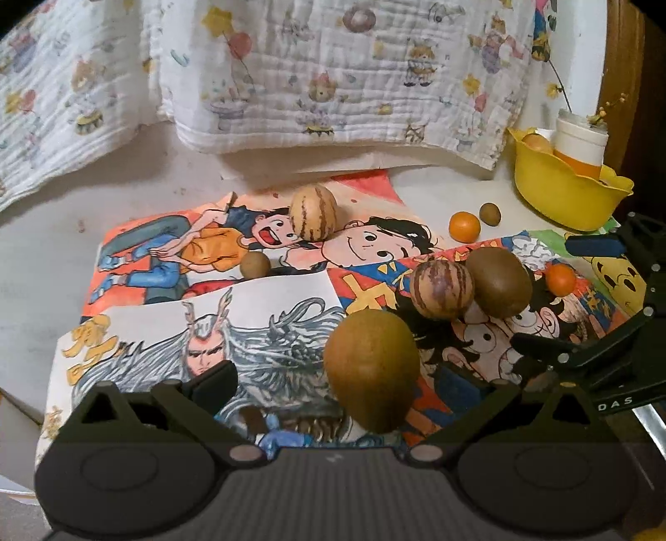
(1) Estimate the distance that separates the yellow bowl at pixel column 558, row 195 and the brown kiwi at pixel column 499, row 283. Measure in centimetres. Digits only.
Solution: 23.4
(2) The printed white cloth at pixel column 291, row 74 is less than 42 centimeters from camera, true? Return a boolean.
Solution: true
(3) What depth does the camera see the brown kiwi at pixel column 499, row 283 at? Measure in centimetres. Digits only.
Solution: 21.5
